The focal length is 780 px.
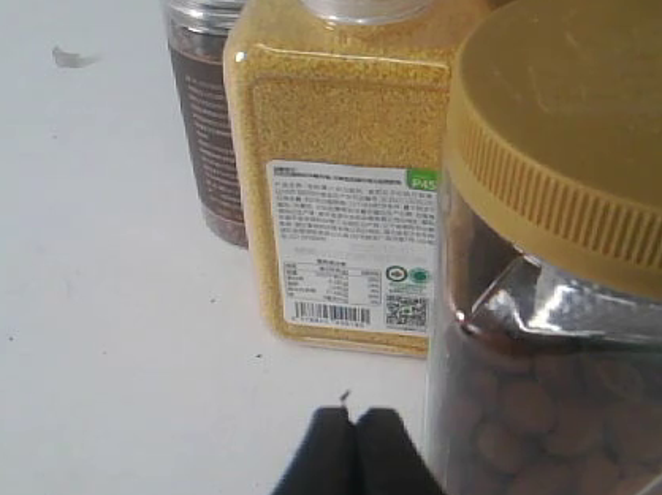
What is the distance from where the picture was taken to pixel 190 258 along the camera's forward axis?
1.163 ft

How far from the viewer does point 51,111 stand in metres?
0.455

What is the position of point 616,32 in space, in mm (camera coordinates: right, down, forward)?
(61, -46, 167)

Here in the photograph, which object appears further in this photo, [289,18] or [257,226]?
[257,226]

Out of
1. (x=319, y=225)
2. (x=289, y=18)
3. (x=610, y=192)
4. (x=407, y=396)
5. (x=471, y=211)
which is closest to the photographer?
(x=610, y=192)

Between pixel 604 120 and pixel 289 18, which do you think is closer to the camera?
pixel 604 120

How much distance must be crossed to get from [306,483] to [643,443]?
0.100 m

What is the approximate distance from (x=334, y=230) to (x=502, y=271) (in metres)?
0.120

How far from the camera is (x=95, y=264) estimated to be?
13.94 inches

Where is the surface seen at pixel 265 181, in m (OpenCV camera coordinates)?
(-0.021, -0.021, 0.252)

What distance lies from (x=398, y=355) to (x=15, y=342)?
15.5cm

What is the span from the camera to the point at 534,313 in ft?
0.473

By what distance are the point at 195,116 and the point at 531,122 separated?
0.651 feet

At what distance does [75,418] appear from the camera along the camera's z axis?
28.9cm

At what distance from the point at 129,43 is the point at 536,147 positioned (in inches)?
17.01

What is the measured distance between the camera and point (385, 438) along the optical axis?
0.104 metres

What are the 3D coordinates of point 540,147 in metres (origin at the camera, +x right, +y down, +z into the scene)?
(0.037, -0.017, 0.136)

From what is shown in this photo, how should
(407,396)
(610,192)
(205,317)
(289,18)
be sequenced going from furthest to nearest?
(205,317), (407,396), (289,18), (610,192)

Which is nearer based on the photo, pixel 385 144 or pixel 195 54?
pixel 385 144

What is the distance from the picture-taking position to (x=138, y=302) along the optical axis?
333mm

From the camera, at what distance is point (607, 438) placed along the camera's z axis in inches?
6.44

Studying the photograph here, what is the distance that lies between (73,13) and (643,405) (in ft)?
1.664

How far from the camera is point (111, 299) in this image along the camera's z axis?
1.102 ft
